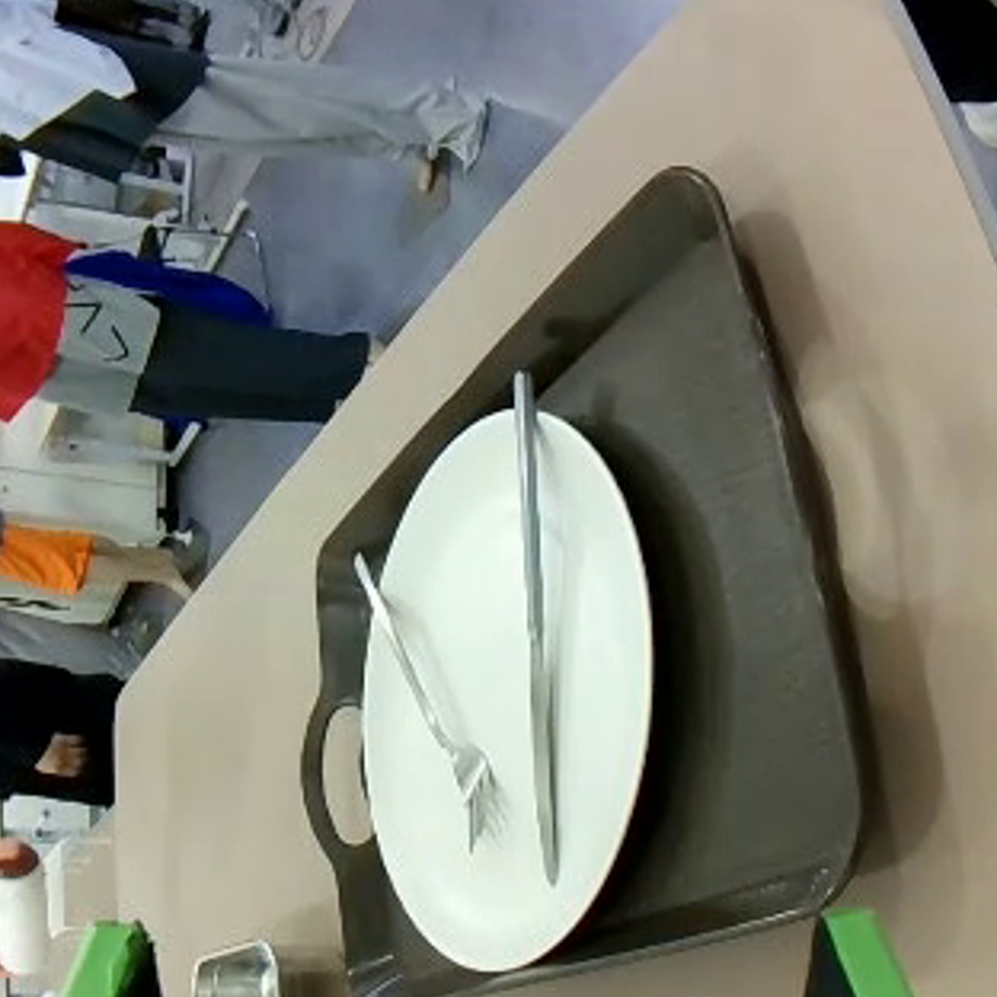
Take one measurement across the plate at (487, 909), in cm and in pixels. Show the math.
True span ≈ 25.3 cm
Opposite edges: (508, 413), (508, 969)
Span in pixels = 969 − 413 = 556 px
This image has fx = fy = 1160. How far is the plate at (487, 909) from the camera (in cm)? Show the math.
Distance from the camera = focal length × true span ÷ span in pixels = 1160 × 25.3 ÷ 556 = 52.8 cm
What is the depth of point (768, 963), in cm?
39.4
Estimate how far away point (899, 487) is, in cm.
36.3
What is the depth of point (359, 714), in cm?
71.0
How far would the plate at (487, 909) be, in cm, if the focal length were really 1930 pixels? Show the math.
Distance from the camera = focal length × true span ÷ span in pixels = 1930 × 25.3 ÷ 556 = 87.8 cm
